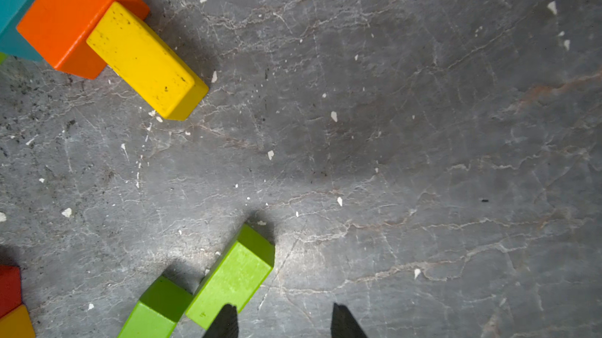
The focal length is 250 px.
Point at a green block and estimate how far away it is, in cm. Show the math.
Pixel: (242, 268)
Edge pixels: (213, 268), (252, 296)
Span in pixels = √((252 - 213)² + (296 - 268)²) = 48 px
Physical span ≈ 3.0 cm
Distance from the camera = focal length × physical span / span in pixels = 250 × 3.0 / 48 = 15.6 cm
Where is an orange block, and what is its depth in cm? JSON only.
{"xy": [60, 20], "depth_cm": 13.6}
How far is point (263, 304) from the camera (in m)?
0.19
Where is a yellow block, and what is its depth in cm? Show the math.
Pixel: (124, 41)
Edge pixels: (128, 82), (165, 44)
Span in pixels = √((165 - 128)² + (82 - 44)²) = 53 px
Physical span ≈ 3.0 cm
Distance from the camera = focal length × physical span / span in pixels = 250 × 3.0 / 53 = 14.2 cm
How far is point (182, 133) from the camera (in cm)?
17.4
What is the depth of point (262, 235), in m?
0.19
